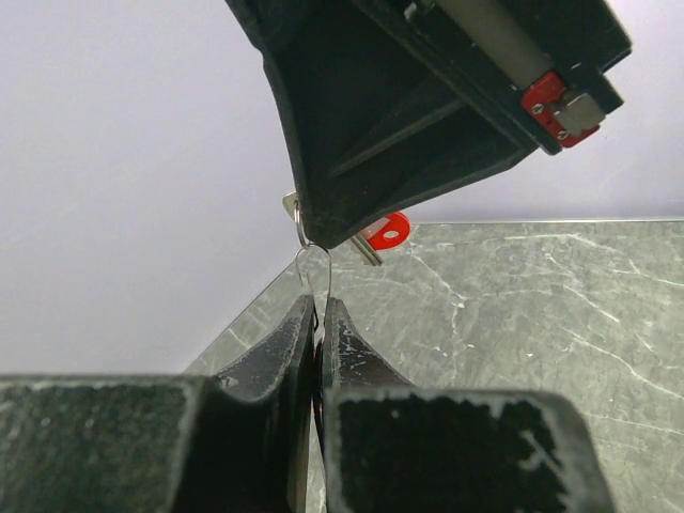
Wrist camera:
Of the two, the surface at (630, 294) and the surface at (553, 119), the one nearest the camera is the surface at (553, 119).
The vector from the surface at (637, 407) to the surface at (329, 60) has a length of 412 mm.
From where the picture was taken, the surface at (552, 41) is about 70 mm away.
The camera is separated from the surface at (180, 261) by 694 mm.
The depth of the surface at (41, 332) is 556 mm.
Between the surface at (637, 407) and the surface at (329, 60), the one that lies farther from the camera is the surface at (637, 407).
